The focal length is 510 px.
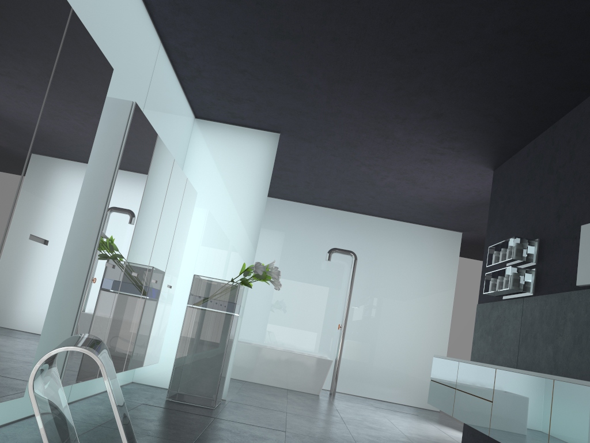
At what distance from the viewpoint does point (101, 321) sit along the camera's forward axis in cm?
417

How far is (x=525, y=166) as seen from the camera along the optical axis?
6232mm

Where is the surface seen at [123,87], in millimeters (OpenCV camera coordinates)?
(-1588, -1339, 4732)

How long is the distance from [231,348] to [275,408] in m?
1.07

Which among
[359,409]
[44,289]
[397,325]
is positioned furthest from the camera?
[397,325]

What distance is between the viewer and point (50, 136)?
289cm

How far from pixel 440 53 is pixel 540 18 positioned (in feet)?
3.02

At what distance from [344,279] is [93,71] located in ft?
27.0

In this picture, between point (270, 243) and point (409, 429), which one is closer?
point (409, 429)

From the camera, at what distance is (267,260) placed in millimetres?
10921

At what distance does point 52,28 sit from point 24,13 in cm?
25

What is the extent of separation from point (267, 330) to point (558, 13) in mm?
8109

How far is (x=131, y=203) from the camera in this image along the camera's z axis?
437 cm

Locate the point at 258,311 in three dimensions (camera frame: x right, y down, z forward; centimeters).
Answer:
(-76, 166, 1072)

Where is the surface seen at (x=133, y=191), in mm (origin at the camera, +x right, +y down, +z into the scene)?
(-1376, -352, 4348)

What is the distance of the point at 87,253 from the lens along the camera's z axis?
3.82 meters

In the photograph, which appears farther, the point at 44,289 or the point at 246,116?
the point at 246,116

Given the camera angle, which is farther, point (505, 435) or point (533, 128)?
point (533, 128)

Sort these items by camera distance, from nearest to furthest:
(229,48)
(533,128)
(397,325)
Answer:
(229,48) → (533,128) → (397,325)

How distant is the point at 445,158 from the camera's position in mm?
7195

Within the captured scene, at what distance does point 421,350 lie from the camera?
1061cm

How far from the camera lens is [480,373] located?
447 cm

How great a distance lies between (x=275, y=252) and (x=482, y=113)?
19.9 ft
